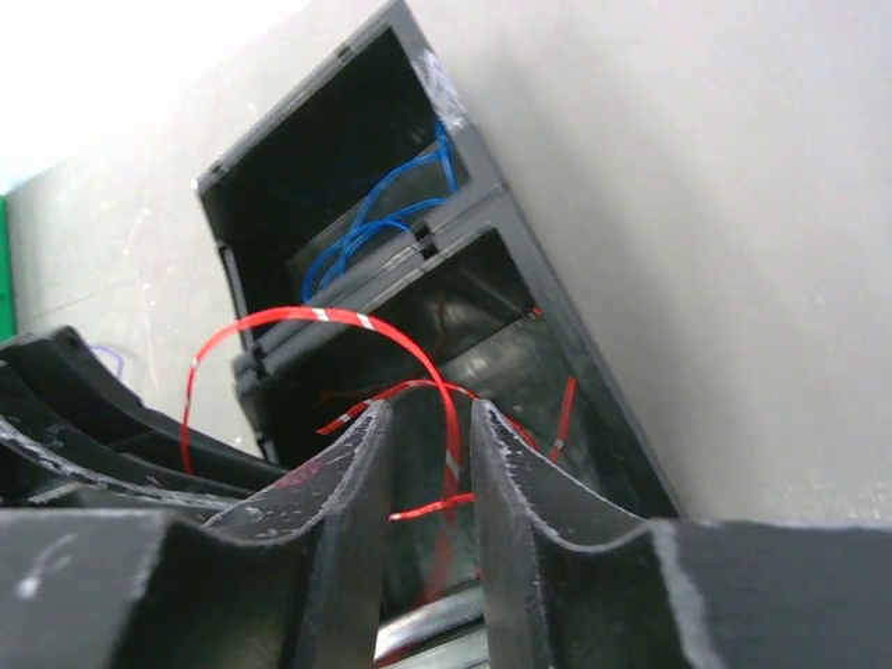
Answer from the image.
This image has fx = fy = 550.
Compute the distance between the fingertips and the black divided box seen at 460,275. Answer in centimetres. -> 7.3
